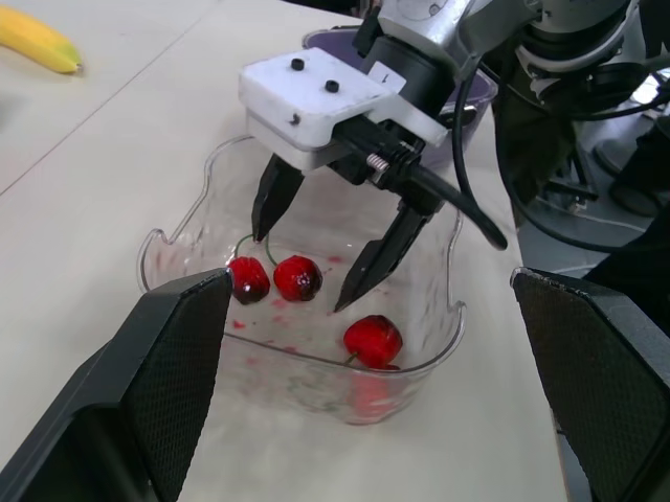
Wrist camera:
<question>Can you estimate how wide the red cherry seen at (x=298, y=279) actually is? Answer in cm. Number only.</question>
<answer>3</answer>
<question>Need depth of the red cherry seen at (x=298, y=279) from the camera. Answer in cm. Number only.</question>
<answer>26</answer>
